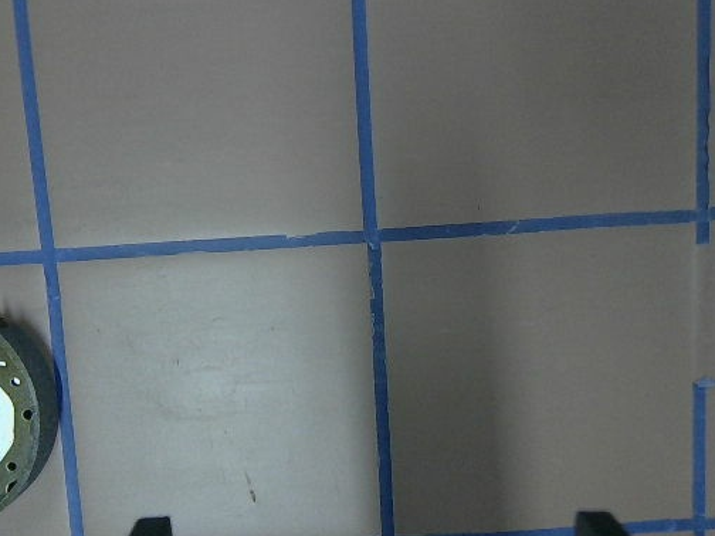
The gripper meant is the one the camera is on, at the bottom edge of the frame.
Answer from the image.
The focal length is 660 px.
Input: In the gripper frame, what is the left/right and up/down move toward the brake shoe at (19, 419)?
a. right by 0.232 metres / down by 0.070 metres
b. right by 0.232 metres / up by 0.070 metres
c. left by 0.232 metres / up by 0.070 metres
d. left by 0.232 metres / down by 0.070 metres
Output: d
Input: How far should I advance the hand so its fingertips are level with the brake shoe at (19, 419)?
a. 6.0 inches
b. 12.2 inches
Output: b
